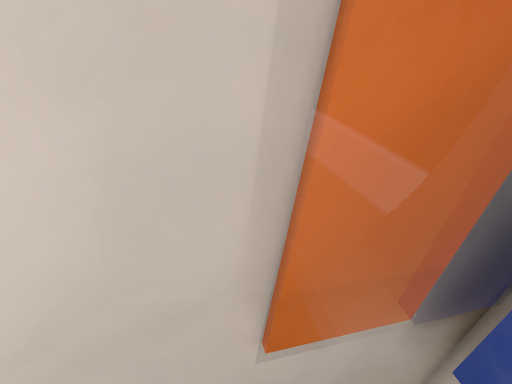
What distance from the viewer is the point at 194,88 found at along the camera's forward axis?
241 millimetres

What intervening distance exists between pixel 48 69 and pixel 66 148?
6.1 cm

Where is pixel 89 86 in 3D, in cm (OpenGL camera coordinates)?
(-12.4, 7.8, -21.9)

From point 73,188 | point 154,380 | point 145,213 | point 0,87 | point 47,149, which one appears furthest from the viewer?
point 154,380

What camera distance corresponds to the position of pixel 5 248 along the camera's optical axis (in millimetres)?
272

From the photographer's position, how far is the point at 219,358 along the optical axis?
49.0 cm

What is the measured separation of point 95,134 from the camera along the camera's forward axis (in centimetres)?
23.9

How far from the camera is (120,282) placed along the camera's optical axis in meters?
0.34

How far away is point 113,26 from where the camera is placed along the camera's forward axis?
20.3cm

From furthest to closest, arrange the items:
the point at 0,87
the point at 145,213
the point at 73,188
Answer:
the point at 145,213, the point at 73,188, the point at 0,87

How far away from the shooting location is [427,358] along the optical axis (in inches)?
31.52

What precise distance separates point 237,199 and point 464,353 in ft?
2.83

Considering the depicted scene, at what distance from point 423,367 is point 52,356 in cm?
91.4

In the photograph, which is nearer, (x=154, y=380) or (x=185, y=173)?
(x=185, y=173)

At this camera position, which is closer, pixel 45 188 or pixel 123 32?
pixel 123 32

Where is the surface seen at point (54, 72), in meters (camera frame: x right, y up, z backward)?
(-0.142, 0.084, -0.208)

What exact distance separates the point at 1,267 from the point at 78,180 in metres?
0.12

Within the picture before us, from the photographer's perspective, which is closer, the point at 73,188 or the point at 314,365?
the point at 73,188

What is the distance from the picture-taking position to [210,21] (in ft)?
0.71

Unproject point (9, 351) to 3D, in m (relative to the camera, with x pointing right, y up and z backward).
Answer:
(-0.289, -0.187, -0.346)

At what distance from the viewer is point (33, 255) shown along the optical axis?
0.28 m

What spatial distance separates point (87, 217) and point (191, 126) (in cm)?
13.3

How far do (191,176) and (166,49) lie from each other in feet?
0.37
